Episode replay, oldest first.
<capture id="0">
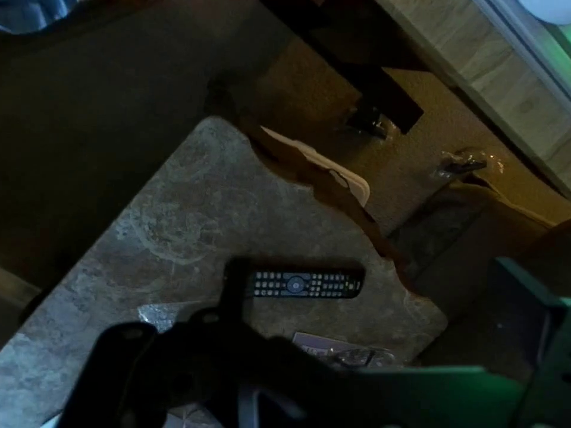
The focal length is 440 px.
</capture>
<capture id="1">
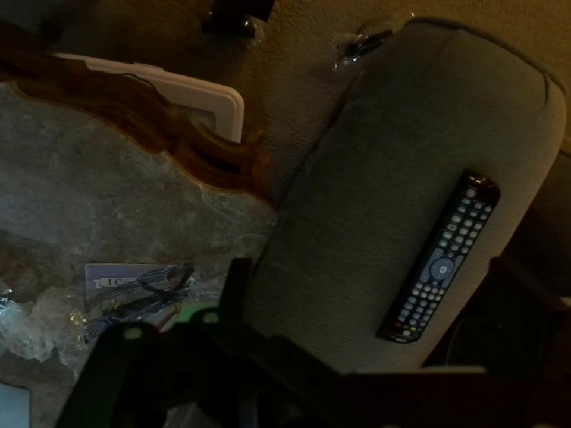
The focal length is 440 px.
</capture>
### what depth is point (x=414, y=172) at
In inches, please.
18.1 inches.

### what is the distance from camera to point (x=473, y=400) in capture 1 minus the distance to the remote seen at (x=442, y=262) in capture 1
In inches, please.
-14.9 inches.

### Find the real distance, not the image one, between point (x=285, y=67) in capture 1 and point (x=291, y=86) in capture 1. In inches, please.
1.9 inches.

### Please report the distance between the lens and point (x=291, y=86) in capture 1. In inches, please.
42.3 inches.

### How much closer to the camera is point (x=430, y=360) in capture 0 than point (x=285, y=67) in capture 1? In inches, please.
12.3 inches.

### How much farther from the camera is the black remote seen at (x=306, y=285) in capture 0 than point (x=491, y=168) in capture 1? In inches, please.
7.8 inches.

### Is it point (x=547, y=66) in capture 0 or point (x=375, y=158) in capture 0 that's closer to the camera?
Point (x=547, y=66) in capture 0.

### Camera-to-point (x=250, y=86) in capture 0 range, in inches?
43.6 inches.

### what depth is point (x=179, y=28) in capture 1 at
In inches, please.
39.6 inches.

